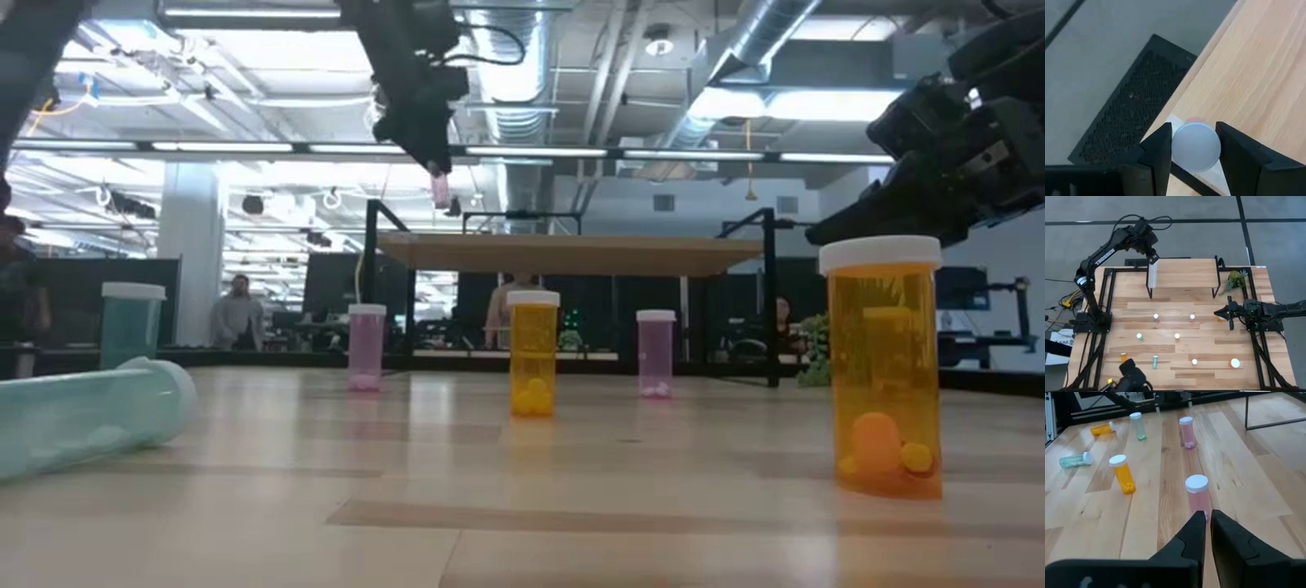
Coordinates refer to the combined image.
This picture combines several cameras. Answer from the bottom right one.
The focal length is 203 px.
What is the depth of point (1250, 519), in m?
0.257
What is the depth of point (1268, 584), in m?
0.043
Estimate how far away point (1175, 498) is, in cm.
30.9
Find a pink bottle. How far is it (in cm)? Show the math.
Position in the image: (1196, 498)
Opposite edges: (1189, 499), (1209, 497)
Size in the image = √((1209 - 1189)² + (499 - 497)²) = 20 px
Actual size ≈ 2.4 cm
Depth = focal length · actual size / size in the image = 203 · 2.4 / 20 = 24.4 cm
